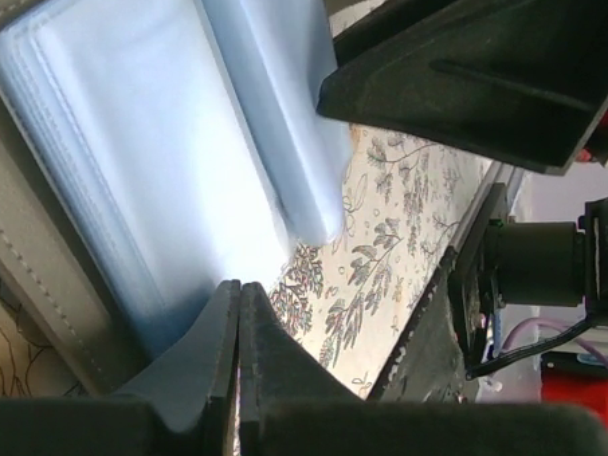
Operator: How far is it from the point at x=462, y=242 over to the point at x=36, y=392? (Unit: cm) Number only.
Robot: 35
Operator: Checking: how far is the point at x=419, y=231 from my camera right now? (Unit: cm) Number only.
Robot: 33
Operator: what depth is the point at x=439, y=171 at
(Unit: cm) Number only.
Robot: 37
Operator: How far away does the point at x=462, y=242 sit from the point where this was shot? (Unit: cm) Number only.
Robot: 42
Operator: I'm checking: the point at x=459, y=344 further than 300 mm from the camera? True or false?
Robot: True.
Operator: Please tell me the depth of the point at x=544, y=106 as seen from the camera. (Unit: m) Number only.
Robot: 0.19
